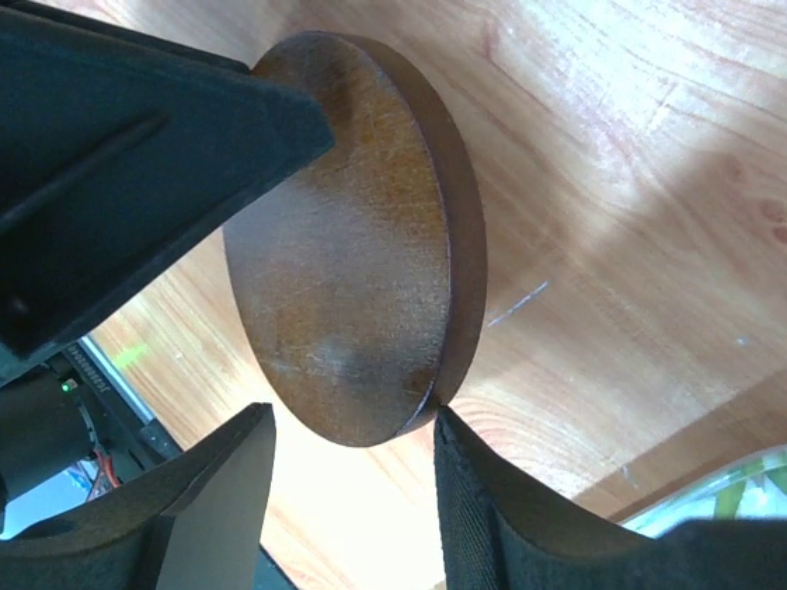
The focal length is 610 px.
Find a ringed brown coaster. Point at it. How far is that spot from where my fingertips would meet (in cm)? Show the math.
Where the fingertips would meet: at (347, 412), depth ≈ 14.9 cm
Ringed brown coaster: at (354, 248), depth ≈ 14.5 cm
Forward = object depth - fingertip depth = 14.5 - 14.9 = -0.4 cm
Right of the fingertips ≈ 0.2 cm
Down from the fingertips ≈ -4.0 cm
Distance = √(forward² + right² + down²) = √((-0.4)² + 0.2² + (-4.0)²) = 4.0 cm
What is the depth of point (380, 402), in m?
0.150
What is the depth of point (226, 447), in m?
0.106
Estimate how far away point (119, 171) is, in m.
0.117
